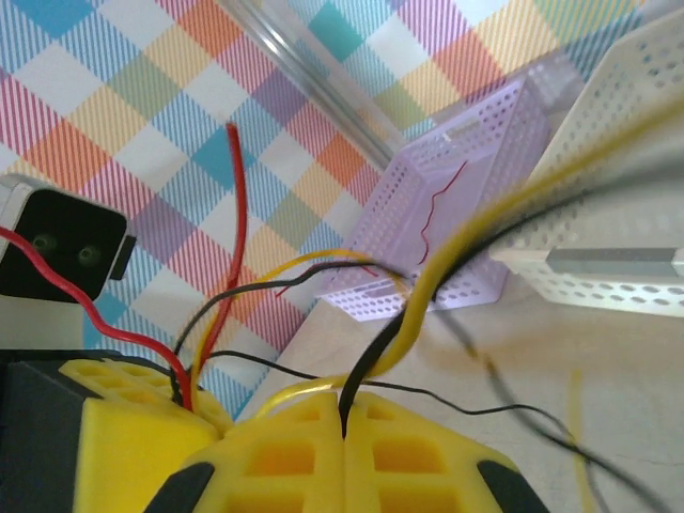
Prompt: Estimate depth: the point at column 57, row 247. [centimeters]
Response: 15.6

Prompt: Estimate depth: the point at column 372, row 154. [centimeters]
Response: 91.3

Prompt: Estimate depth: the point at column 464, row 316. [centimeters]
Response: 45.1

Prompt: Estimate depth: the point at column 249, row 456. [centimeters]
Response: 6.7

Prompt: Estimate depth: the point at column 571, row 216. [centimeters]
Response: 39.8

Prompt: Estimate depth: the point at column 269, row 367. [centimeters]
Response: 78.9

